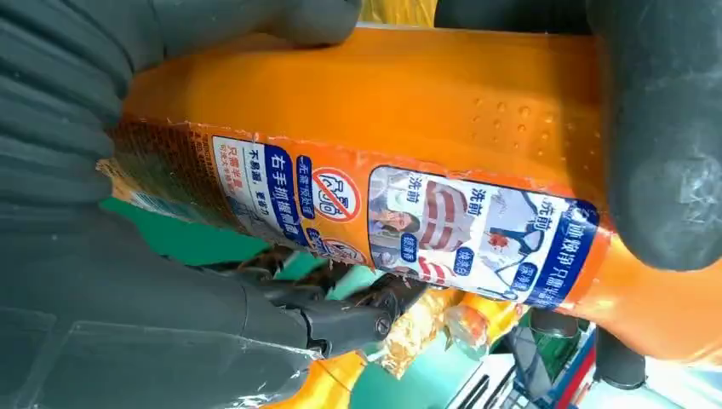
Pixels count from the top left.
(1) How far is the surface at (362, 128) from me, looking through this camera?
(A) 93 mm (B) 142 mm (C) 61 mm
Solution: A
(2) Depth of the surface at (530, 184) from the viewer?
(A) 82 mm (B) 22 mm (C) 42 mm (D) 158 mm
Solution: A
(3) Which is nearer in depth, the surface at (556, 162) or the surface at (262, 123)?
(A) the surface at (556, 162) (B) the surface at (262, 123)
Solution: A
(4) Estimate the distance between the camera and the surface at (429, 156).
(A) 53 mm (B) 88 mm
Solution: B
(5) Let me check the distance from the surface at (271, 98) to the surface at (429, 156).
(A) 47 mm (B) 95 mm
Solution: A
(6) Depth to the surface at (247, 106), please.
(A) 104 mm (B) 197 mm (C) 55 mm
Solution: A
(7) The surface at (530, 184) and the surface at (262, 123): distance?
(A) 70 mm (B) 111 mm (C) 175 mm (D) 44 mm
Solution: A
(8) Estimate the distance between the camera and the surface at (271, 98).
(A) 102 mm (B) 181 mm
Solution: A
